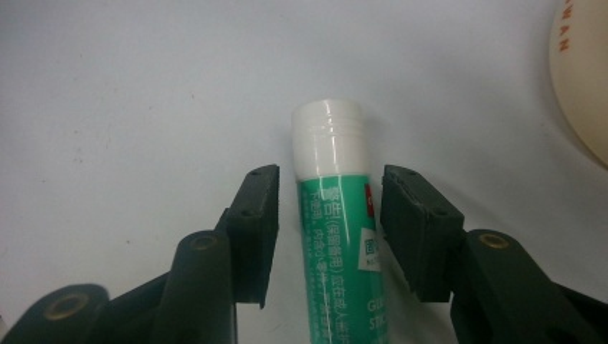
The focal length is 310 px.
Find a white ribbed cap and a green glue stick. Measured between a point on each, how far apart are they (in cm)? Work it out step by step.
White ribbed cap: pixel (330, 149), depth ≈ 9.8 cm
Green glue stick: pixel (344, 291), depth ≈ 9.0 cm
Difference in the image plane ≈ 4.2 cm
Depth difference = 9.8 - 9.0 = 0.8 cm
Straight-line distance = √(difference in the image plane² + depth difference²) = √(4.2² + 0.8²) = 4.3 cm
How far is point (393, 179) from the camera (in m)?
0.086
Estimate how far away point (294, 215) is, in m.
0.123
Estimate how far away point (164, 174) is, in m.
0.139
